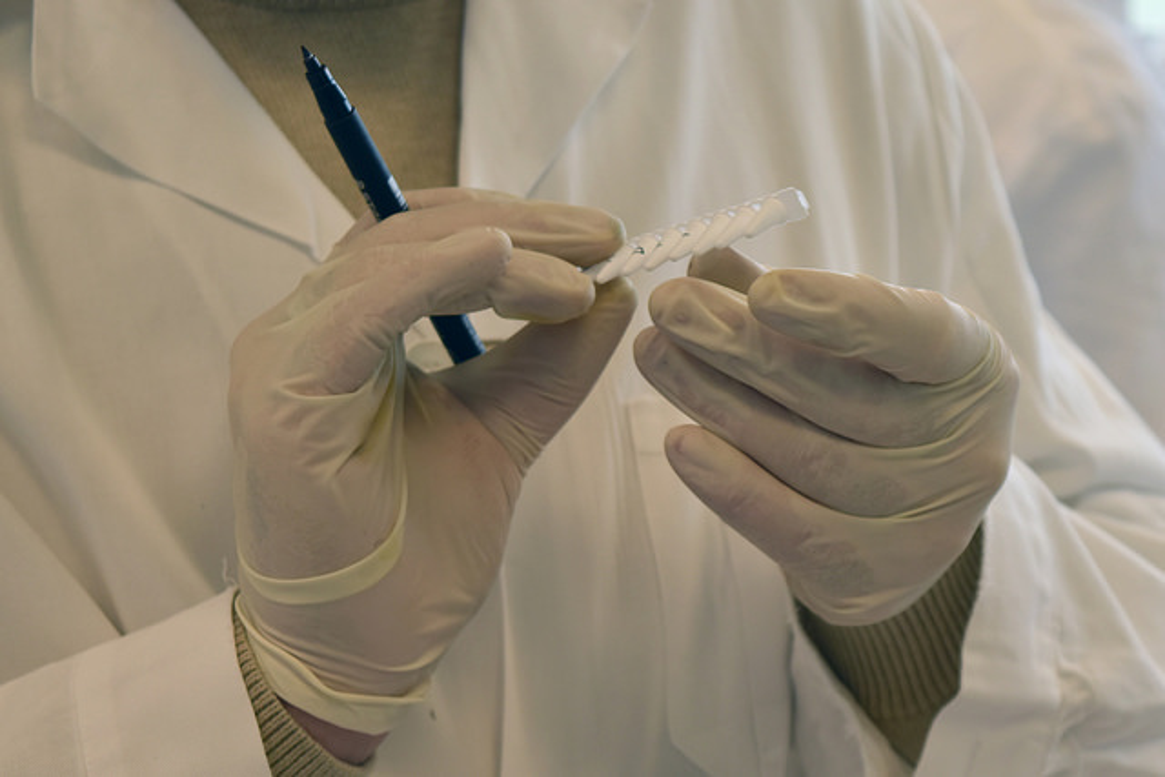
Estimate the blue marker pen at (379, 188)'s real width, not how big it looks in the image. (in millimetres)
12
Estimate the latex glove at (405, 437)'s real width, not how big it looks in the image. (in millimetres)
114
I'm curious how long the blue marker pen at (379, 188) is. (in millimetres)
128
